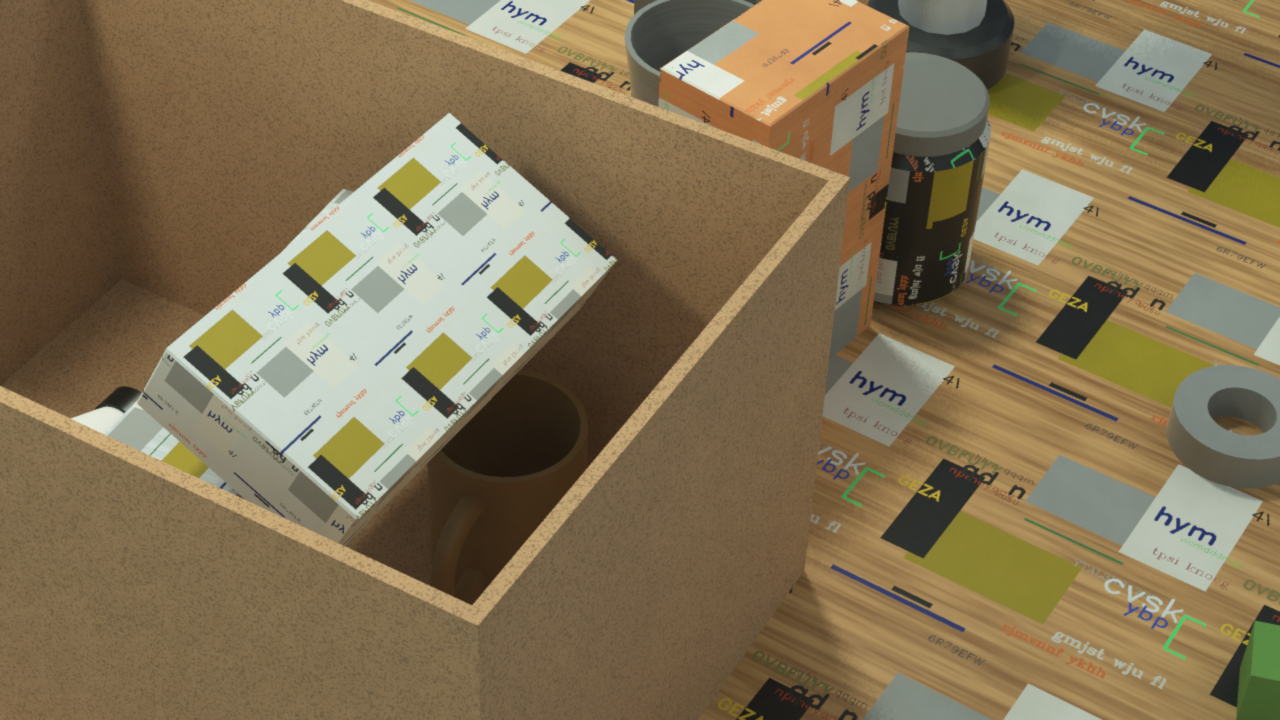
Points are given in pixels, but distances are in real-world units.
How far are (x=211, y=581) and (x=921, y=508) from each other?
392mm

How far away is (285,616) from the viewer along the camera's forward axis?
78.0cm

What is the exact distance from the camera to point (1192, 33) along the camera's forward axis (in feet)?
4.453

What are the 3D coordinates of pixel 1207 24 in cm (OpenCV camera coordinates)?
(32.7, -19.3, 136.5)

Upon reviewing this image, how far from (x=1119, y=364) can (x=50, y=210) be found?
512mm

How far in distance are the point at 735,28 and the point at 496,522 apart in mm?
242

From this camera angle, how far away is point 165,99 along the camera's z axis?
3.498 feet

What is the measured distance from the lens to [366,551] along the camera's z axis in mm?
1040

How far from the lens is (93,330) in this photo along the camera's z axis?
113.9cm

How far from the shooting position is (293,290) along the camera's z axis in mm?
855

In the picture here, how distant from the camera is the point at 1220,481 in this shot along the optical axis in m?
1.090

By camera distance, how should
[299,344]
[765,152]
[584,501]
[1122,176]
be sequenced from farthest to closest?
[1122,176] > [765,152] > [299,344] > [584,501]

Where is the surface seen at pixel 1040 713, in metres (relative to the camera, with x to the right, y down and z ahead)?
(0.167, 0.147, 0.989)

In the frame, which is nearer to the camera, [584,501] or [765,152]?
[584,501]

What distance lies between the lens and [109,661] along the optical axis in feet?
2.823

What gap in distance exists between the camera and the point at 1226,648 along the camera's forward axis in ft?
3.341

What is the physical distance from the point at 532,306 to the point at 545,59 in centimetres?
44.1

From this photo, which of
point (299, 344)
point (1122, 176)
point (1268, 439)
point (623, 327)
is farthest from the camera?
point (1122, 176)

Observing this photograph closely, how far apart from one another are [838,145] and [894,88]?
0.041m

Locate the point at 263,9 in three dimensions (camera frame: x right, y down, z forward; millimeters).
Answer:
(-158, -147, 997)

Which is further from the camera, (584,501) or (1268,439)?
(1268,439)

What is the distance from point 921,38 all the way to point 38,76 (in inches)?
19.00
